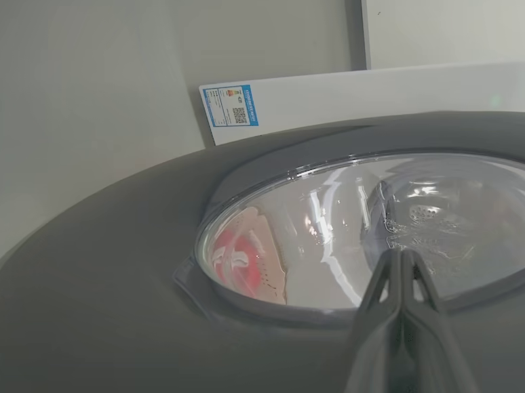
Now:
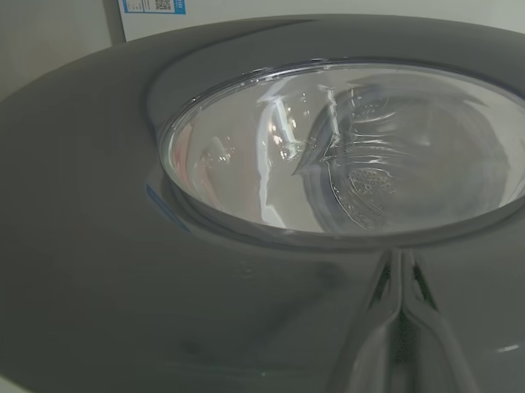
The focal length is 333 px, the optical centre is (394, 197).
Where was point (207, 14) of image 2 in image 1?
[274, 122]
